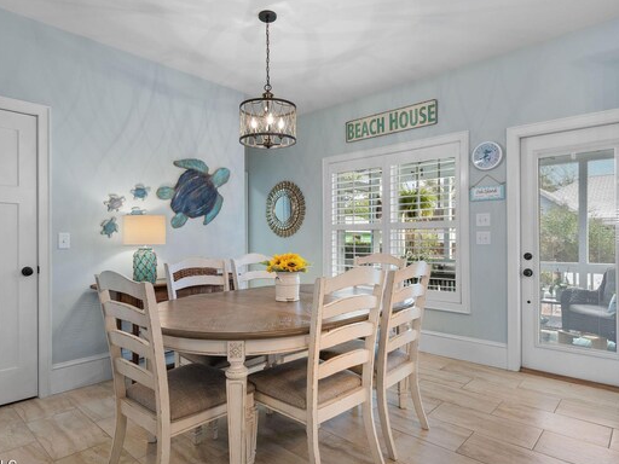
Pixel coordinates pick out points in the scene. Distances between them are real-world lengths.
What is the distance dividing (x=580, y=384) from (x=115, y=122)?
4.23 m

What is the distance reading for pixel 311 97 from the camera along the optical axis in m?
4.32

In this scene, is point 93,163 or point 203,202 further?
point 203,202

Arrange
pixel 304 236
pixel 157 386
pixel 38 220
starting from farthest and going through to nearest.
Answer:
pixel 304 236 → pixel 38 220 → pixel 157 386

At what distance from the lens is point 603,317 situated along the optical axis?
9.90ft

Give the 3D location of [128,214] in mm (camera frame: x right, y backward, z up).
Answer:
(-1543, -3243, 150)

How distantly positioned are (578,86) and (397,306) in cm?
234

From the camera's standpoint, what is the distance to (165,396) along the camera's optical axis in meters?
1.52

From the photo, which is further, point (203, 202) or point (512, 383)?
point (203, 202)

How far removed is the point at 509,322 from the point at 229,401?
2.67 m

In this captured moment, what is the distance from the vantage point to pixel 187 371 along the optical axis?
6.28 ft

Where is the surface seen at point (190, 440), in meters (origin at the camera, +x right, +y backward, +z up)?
(-0.67, -2.15, -1.17)

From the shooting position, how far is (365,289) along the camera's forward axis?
4.19 metres

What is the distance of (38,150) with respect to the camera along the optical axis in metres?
2.74

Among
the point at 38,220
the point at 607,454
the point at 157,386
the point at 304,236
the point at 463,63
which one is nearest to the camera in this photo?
the point at 157,386

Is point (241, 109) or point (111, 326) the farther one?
point (241, 109)

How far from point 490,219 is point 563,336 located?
1.09 m

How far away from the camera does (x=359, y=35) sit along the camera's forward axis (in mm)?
3014

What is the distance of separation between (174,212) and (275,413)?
2038mm

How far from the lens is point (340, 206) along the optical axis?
458 centimetres

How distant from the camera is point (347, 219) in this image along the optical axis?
4.50 m

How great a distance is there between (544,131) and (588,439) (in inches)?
87.2

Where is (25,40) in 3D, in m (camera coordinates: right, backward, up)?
(-2.03, -2.69, 1.37)
